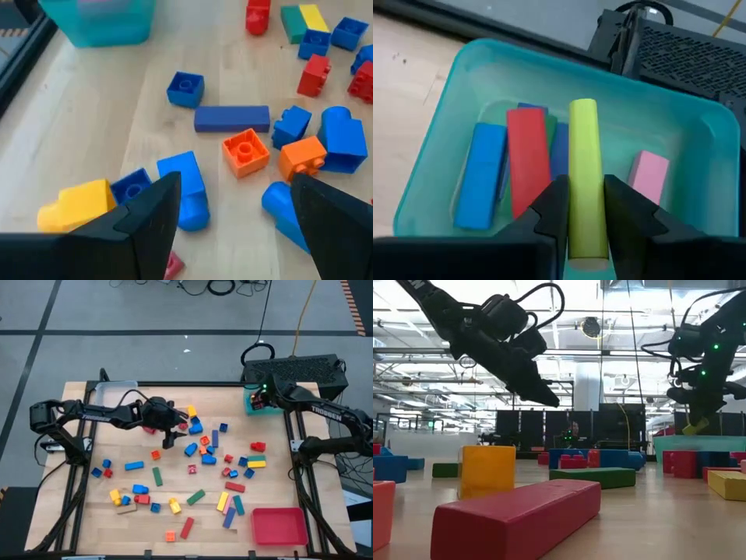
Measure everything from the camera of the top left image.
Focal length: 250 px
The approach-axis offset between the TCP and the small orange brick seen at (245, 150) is 5 inches.
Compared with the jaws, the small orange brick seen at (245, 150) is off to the right.
